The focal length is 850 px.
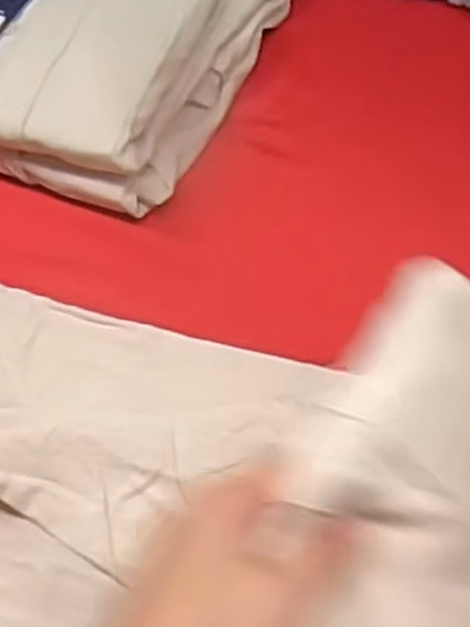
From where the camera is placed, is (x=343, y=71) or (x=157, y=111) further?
(x=343, y=71)

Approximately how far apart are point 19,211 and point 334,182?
0.211 meters

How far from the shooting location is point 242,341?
56.4cm

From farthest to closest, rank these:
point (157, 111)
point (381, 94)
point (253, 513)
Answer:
point (381, 94) > point (157, 111) > point (253, 513)

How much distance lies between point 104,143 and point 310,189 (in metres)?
0.146

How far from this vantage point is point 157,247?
21.95 inches

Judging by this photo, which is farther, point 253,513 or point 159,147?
point 159,147

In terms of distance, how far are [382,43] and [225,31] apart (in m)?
0.110

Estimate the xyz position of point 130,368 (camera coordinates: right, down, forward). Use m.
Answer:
(-0.058, 0.030, 0.472)

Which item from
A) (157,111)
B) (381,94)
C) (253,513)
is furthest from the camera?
(381,94)

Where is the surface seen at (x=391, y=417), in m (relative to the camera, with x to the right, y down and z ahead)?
(0.057, 0.038, 0.317)

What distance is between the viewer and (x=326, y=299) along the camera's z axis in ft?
1.859

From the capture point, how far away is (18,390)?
1.557 feet

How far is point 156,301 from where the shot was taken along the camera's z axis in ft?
1.830

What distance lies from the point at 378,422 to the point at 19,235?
328 mm

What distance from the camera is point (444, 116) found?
0.570 metres

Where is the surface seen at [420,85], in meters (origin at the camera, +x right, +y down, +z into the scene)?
(0.123, -0.152, 0.579)

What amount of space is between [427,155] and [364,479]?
0.310 meters

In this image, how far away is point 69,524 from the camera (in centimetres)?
42.7

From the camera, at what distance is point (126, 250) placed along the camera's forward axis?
0.556m

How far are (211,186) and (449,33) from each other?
19.9cm

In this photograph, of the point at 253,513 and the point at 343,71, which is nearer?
the point at 253,513

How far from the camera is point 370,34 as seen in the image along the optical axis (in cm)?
59.7
